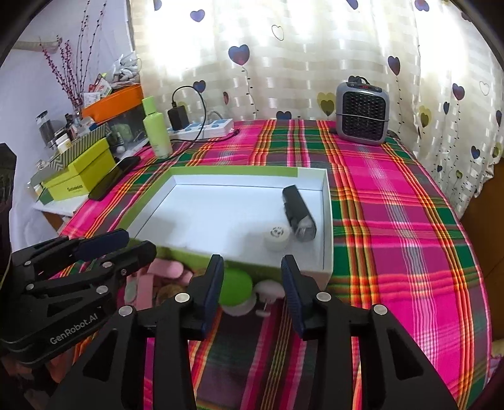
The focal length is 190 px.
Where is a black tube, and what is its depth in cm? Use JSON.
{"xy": [298, 214], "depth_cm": 18.9}
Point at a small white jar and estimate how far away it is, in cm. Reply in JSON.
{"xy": [276, 237], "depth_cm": 18.3}
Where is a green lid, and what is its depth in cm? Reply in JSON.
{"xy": [235, 290], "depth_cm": 13.8}
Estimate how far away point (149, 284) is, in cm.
15.7
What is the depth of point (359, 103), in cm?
29.4
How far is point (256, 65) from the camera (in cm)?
42.3
